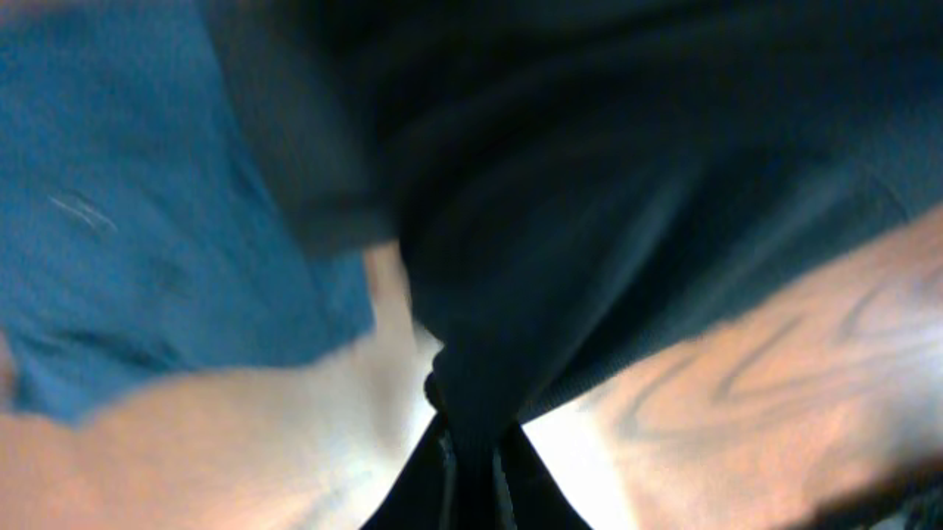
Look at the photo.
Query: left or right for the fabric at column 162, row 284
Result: left
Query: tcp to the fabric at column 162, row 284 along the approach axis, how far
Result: approximately 18.3 centimetres
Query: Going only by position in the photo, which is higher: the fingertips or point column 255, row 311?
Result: point column 255, row 311
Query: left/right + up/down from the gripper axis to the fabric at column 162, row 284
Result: left by 18.9 centimetres; down by 6.5 centimetres
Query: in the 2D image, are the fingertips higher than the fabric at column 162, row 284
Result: no
